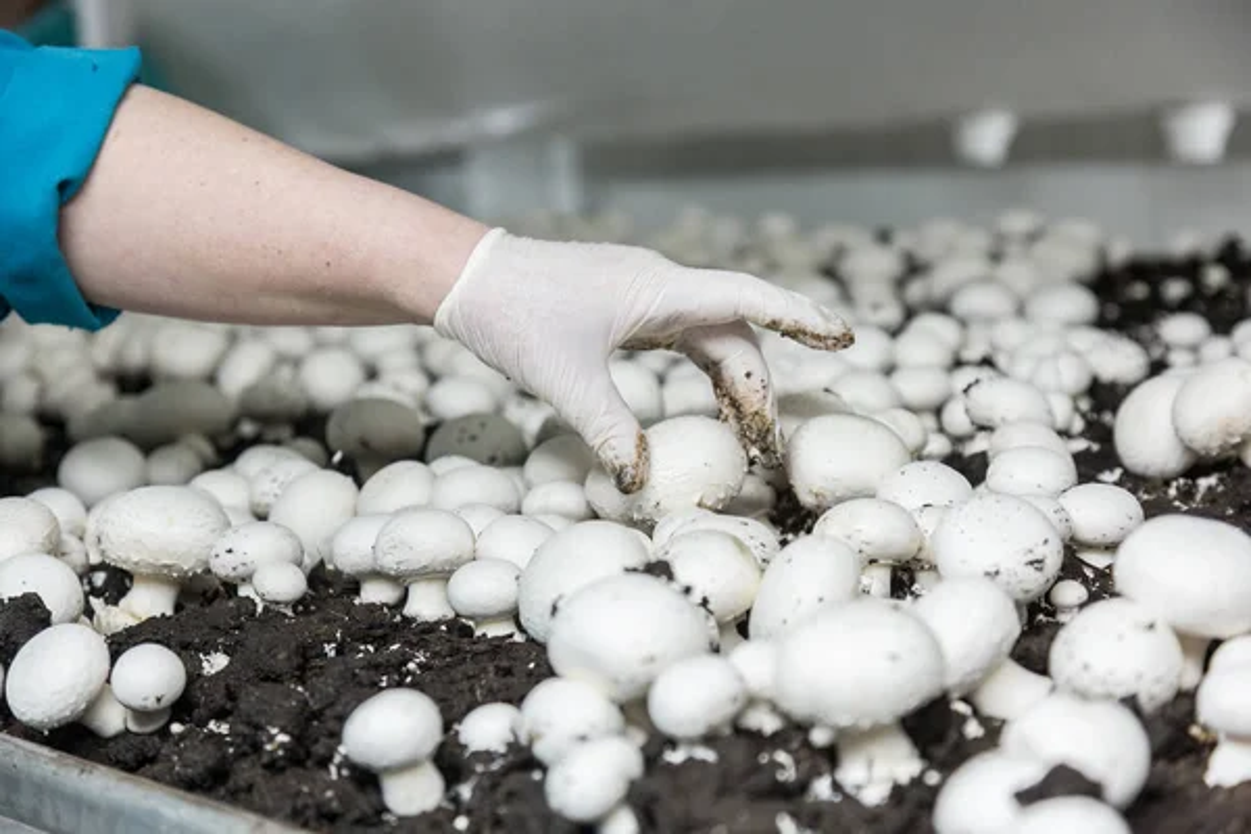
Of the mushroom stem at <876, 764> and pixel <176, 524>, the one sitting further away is pixel <176, 524>.
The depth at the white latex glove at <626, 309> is 33.9 in.
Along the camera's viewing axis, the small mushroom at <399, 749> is 27.5 in out.
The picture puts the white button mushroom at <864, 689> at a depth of 26.2 in.
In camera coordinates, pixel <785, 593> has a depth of 29.0 in.
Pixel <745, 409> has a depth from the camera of 34.5 in.
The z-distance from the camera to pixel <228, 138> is 35.7 in.
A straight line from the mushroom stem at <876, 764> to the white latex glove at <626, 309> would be 10.0 in long.
